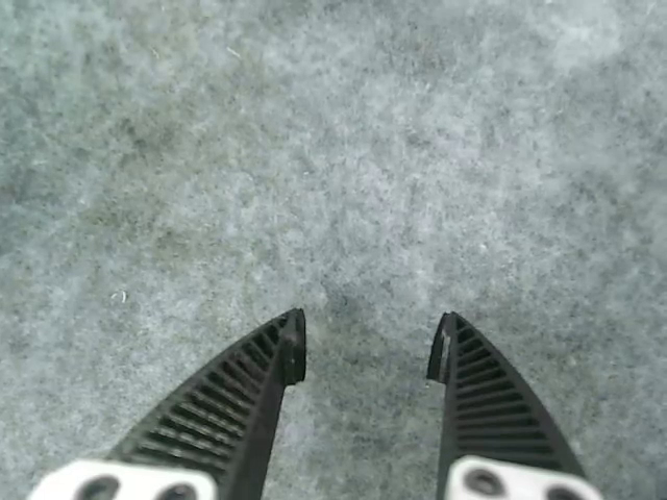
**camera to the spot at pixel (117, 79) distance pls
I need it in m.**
0.143 m

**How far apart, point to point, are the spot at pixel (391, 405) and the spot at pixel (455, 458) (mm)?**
54 mm

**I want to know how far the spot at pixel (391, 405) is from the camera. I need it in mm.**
134 mm

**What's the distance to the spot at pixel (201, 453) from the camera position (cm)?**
8.1 cm

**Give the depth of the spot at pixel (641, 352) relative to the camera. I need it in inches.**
5.3 in

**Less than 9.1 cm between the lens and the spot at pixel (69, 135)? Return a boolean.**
false

